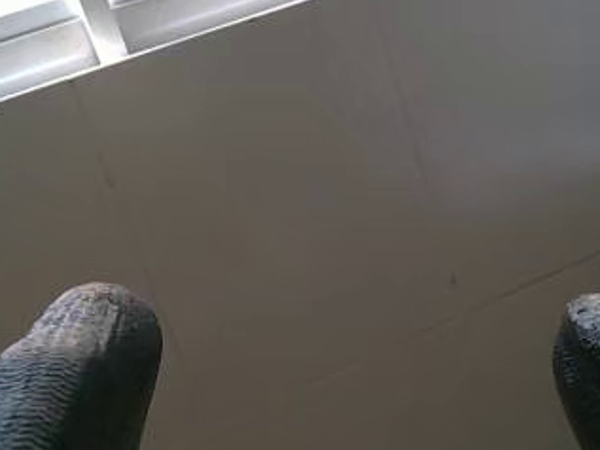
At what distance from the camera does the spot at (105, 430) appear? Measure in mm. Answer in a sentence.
The range from the camera to the spot at (105, 430) is 79 mm.
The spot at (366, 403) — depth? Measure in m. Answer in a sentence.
From the viewpoint of this photo, the spot at (366, 403) is 0.525 m away.
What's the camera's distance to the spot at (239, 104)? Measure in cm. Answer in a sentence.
The z-distance from the camera to the spot at (239, 104) is 46.6 cm.
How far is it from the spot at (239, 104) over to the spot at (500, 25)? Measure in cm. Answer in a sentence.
Measured point to point, the spot at (239, 104) and the spot at (500, 25) are 18.4 cm apart.
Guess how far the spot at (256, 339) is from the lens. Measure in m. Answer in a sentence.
The range from the camera to the spot at (256, 339) is 0.494 m.
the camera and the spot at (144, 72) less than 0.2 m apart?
No
